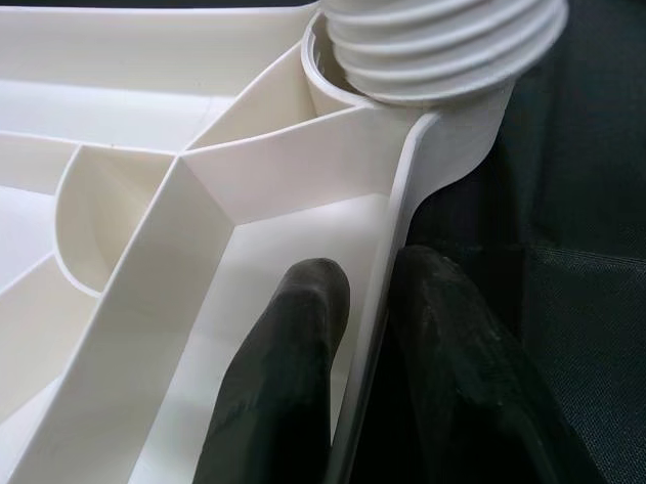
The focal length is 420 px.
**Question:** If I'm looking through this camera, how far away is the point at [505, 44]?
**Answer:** The camera is 7.3 centimetres from the point at [505, 44].

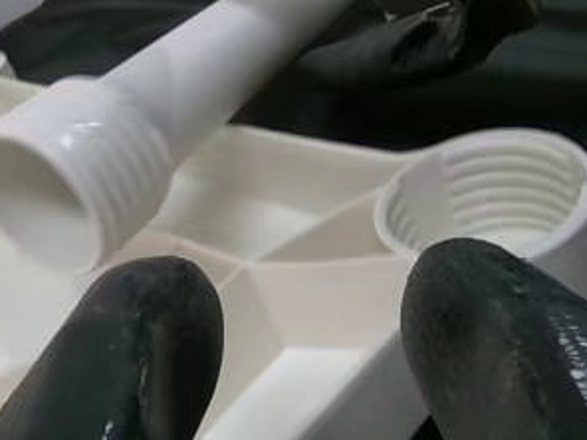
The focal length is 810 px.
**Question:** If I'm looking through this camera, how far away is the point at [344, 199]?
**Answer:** The camera is 26.1 centimetres from the point at [344, 199].

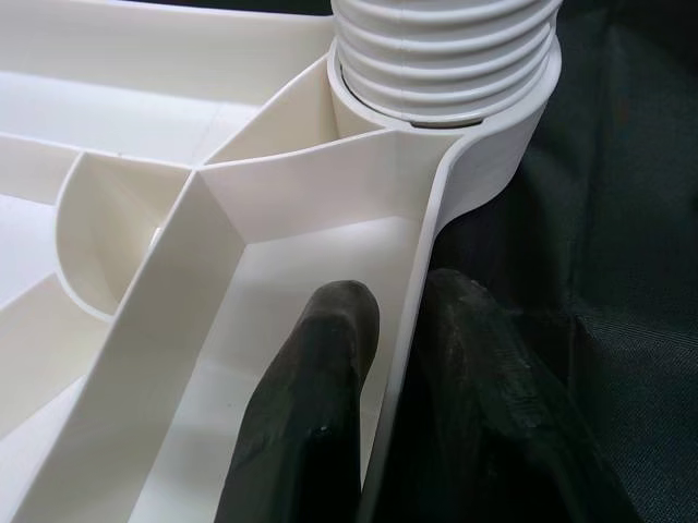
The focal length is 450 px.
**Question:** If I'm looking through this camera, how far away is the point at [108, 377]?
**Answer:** The camera is 10.2 centimetres from the point at [108, 377].

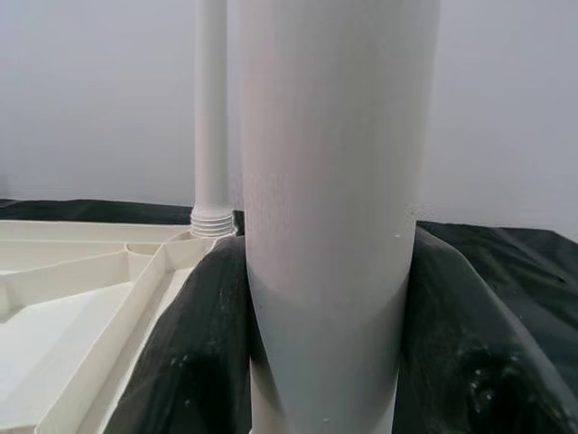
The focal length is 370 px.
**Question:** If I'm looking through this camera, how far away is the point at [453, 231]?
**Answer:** The camera is 57.4 centimetres from the point at [453, 231].

